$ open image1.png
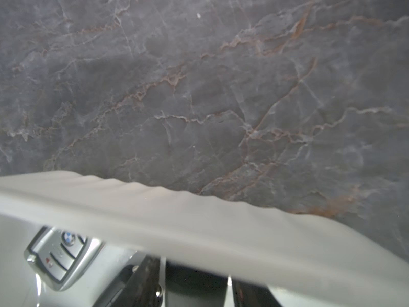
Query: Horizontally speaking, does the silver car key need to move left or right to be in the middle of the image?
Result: Right.
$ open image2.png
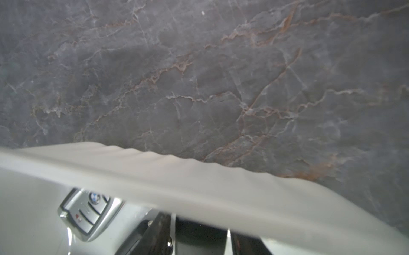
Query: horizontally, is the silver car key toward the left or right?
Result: Left.
